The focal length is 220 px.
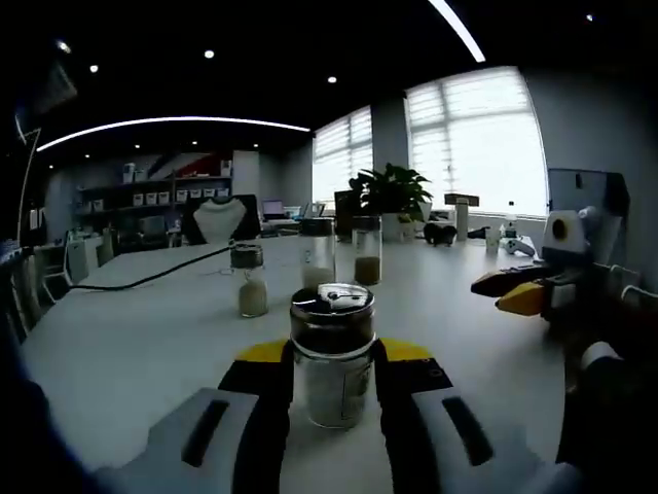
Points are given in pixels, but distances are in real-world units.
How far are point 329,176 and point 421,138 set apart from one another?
1985 millimetres

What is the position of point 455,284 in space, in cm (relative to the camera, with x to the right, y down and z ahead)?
(23.1, 7.5, 36.8)

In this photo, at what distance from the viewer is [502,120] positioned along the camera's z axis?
1488 mm

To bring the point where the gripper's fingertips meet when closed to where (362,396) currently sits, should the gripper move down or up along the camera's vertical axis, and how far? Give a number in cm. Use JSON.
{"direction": "down", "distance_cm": 3.4}

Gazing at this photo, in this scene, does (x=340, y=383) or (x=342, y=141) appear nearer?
(x=340, y=383)

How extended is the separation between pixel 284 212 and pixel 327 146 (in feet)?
5.305

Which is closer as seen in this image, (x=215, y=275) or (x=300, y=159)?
(x=215, y=275)

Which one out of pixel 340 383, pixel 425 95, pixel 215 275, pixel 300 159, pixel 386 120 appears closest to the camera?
pixel 340 383

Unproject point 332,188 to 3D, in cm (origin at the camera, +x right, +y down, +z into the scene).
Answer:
(-7.1, -105.6, 391.3)

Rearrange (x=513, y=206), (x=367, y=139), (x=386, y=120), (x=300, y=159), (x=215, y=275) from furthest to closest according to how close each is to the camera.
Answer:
(x=300, y=159) → (x=367, y=139) → (x=386, y=120) → (x=513, y=206) → (x=215, y=275)

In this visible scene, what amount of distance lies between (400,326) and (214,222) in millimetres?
1116

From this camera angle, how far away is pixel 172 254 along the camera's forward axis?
0.650 meters

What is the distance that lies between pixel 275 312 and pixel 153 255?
2.372 ft

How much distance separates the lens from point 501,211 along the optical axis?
172.0 centimetres

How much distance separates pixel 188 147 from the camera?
3757 millimetres

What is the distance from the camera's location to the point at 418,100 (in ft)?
7.430

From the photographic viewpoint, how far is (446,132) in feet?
6.807

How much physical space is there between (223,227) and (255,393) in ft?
3.792

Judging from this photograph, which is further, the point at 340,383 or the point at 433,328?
the point at 433,328

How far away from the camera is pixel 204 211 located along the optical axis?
1.032 m

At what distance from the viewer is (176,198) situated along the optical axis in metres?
3.636

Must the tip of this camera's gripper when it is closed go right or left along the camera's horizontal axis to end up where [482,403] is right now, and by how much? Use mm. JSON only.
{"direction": "right", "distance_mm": 110}

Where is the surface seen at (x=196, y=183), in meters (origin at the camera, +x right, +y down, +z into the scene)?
(-3.112, -1.386, 3.951)

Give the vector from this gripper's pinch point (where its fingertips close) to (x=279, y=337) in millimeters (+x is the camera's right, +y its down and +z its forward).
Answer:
(-60, 48, 90)

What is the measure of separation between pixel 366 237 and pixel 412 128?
108.27 inches

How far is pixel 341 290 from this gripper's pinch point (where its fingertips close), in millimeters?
31

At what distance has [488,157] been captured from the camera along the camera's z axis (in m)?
1.730
